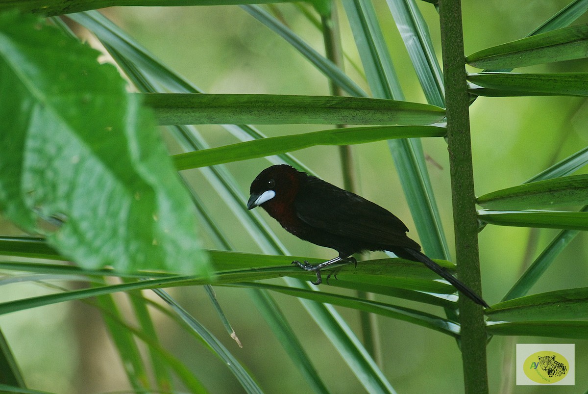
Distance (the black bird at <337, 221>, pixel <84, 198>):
24.5 cm.
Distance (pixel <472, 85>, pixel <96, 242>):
18.7 cm.
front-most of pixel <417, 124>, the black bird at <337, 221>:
Pixel <417, 124>.
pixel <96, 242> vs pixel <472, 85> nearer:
Pixel <96, 242>.
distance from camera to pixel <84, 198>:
13.2 cm.
